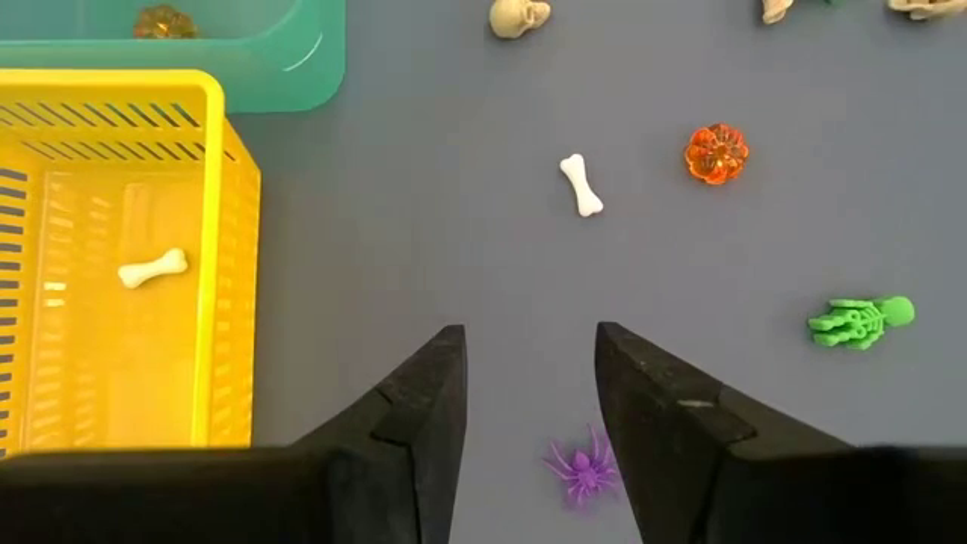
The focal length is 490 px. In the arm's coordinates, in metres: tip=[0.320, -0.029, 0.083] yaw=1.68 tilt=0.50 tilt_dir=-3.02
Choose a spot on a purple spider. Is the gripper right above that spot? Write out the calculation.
Purple spider: at (583, 467)
Going straight down, the gripper lands at: (509, 348)
Offset right in the picture ≈ 0.029 m
Offset up in the picture ≈ -0.046 m
Picture right, in the arm's axes = (cos(yaw), sin(yaw)) = (cos(1.68), sin(1.68)) = (-0.109, 0.994)
Picture up, in the arm's axes = (-sin(yaw), cos(yaw)) = (-0.994, -0.109)
Move = offset right · picture right + offset up · picture up = 0.029 · (-0.109, 0.994) + (-0.046) · (-0.994, -0.109) = (0.043, 0.034) m
Goal = tip + move = (0.320, -0.029) + (0.043, 0.034) = (0.363, 0.005) m
Distance to move = √(0.043² + 0.034²) = 0.055 m
Lined up (within 0.02 m)? 0.055 ≥ 0.02, so no
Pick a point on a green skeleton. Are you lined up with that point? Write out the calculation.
Green skeleton: at (858, 321)
Going straight down, the gripper lands at: (509, 348)
Offset right in the picture ≈ 0.133 m
Offset up in the picture ≈ 0.011 m
Picture right, in the arm's axes = (cos(yaw), sin(yaw)) = (cos(1.68), sin(1.68)) = (-0.109, 0.994)
Picture up, in the arm's axes = (-sin(yaw), cos(yaw)) = (-0.994, -0.109)
Move = offset right · picture right + offset up · picture up = 0.133 · (-0.109, 0.994) + 0.011 · (-0.994, -0.109) = (-0.025, 0.131) m
Goal = tip + move = (0.320, -0.029) + (-0.025, 0.131) = (0.295, 0.102) m
Distance to move = √((-0.025)² + 0.131²) = 0.133 m
Lined up (within 0.02 m)? 0.133 ≥ 0.02, so no
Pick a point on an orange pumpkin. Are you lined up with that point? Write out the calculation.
Orange pumpkin: at (163, 23)
Going straight down, the gripper lands at: (509, 348)
Offset right in the picture ≈ -0.137 m
Offset up in the picture ≈ 0.127 m
Picture right, in the arm's axes = (cos(yaw), sin(yaw)) = (cos(1.68), sin(1.68)) = (-0.109, 0.994)
Picture up, in the arm's axes = (-sin(yaw), cos(yaw)) = (-0.994, -0.109)
Move = offset right · picture right + offset up · picture up = -0.137 · (-0.109, 0.994) + 0.127 · (-0.994, -0.109) = (-0.111, -0.150) m
Goal = tip + move = (0.320, -0.029) + (-0.111, -0.150) = (0.209, -0.179) m
Distance to move = √((-0.111)² + (-0.150)²) = 0.187 m
Lined up (within 0.02 m)? 0.187 ≥ 0.02, so no
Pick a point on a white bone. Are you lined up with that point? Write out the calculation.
White bone: at (151, 271)
Going straight down, the gripper lands at: (509, 348)
Offset right in the picture ≈ -0.141 m
Offset up in the picture ≈ 0.030 m
Picture right, in the arm's axes = (cos(yaw), sin(yaw)) = (cos(1.68), sin(1.68)) = (-0.109, 0.994)
Picture up, in the arm's axes = (-sin(yaw), cos(yaw)) = (-0.994, -0.109)
Move = offset right · picture right + offset up · picture up = -0.141 · (-0.109, 0.994) + 0.030 · (-0.994, -0.109) = (-0.014, -0.143) m
Goal = tip + move = (0.320, -0.029) + (-0.014, -0.143) = (0.306, -0.172) m
Distance to move = √((-0.014)² + (-0.143)²) = 0.144 m
Lined up (within 0.02 m)? 0.144 ≥ 0.02, so no
